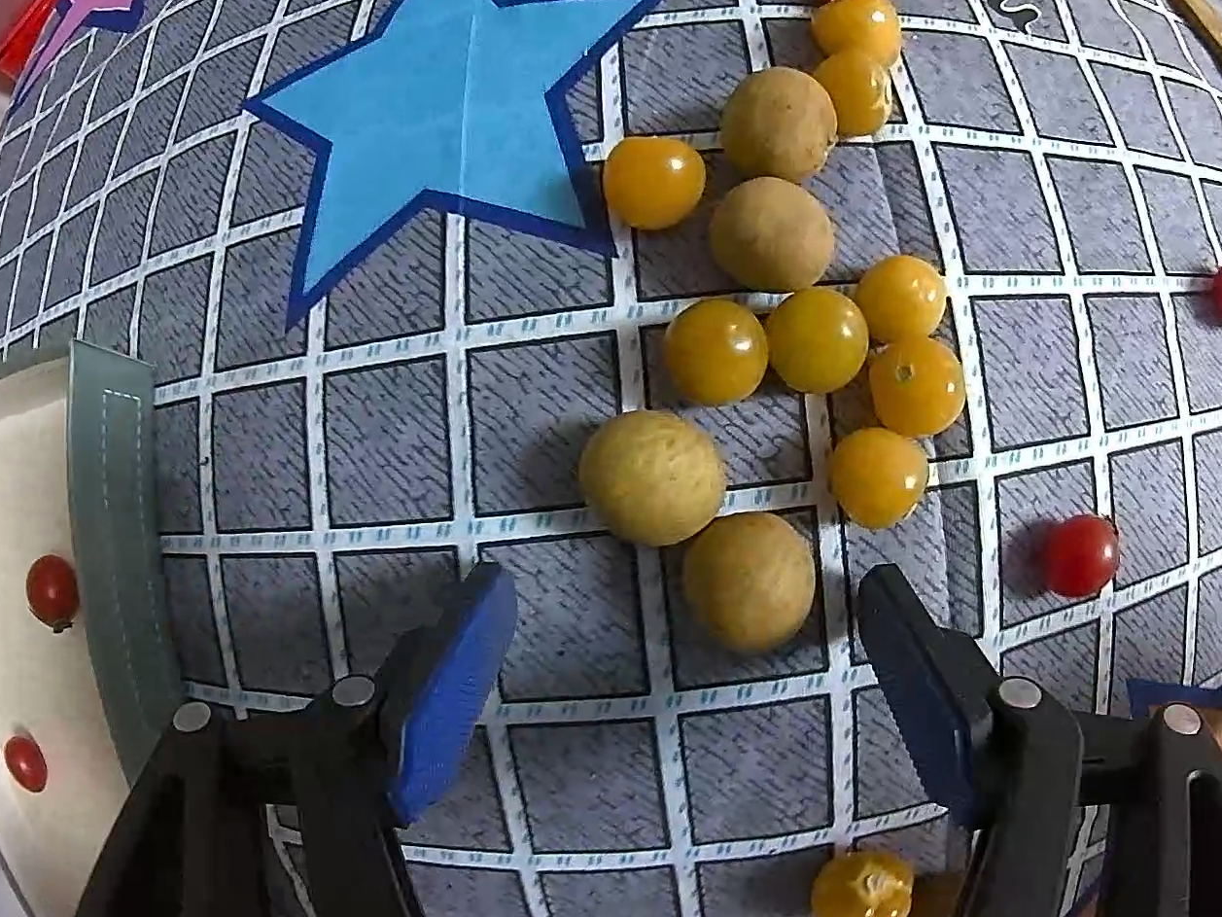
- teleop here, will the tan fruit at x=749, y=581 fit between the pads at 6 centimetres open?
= yes
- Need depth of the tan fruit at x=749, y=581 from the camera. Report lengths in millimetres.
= 108
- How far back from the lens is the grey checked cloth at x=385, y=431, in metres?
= 0.125
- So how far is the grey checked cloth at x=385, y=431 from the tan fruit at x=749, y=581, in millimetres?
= 86
